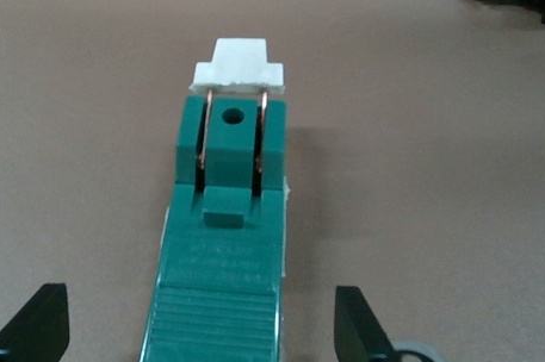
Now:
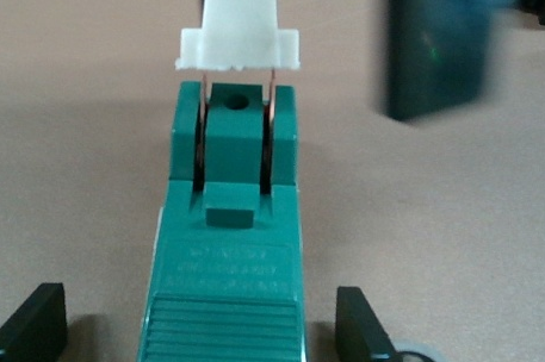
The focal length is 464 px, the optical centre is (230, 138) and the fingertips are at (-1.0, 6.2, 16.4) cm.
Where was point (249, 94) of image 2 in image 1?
[245, 109]
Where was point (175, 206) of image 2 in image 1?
[179, 207]
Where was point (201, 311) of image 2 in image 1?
[197, 297]
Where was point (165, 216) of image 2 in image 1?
[170, 215]
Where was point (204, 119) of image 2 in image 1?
[206, 131]
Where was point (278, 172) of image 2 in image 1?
[267, 178]
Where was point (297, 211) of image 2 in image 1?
[283, 213]
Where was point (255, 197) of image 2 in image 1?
[247, 200]
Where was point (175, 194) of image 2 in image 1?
[180, 196]
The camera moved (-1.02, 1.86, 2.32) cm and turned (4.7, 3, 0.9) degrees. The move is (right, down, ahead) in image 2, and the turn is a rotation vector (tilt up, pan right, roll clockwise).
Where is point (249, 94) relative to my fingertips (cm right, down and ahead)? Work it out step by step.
Same point in image 1: (245, 109)
Lens distortion: small
With the camera's turn undone = (245, 109) rotated by (-4.7, -3, -0.9) degrees = (221, 147)
Disparity in y = 147 - 94 = 53 px
Pixels from centre = 147 - 138 = 9 px
Depth = (focal length * move down - pixels from centre * move ahead) / disparity = (464 * 1.86 - 9 * 2.32) / 53 = (863.04 - 20.88) / 53 = 842.16 / 53 = 15.9 cm
Right of the camera = (x - centre x) * depth / focal length = (249 - 230) * 15.9 / 464 = 0.7 cm
Down from the camera = (y - centre y) * depth / focal length = (94 - 138) * 15.9 / 464 = -1.5 cm
From the fingertips = (right, down, depth) - fingertips = (0.7, -1.5, 15.9) - (-1.0, 6.2, 16.4) = (1.7, -7.7, -0.5) cm
Would closing now pinch that exact spot? no
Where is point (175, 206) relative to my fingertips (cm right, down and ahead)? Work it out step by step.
Same point in image 1: (179, 207)
Lens distortion: small
With the camera's turn undone = (179, 207) rotated by (-4.7, -3, -0.9) degrees = (155, 248)
Disparity in y = 248 - 206 = 42 px
Pixels from centre = 248 - 138 = 110 px
Depth = (focal length * move down - pixels from centre * move ahead) / disparity = (464 * 1.86 - 110 * 2.32) / 42 = (863.04 - 255.2) / 42 = 607.84 / 42 = 14.5 cm
Right of the camera = (x - centre x) * depth / focal length = (175 - 230) * 14.5 / 464 = -1.7 cm
Down from the camera = (y - centre y) * depth / focal length = (206 - 138) * 14.5 / 464 = 2.1 cm
From the fingertips = (right, down, depth) - fingertips = (-1.7, 2.1, 14.5) - (-1.0, 6.2, 16.4) = (-0.7, -4.1, -1.9) cm
Would closing now pinch that exact spot? no
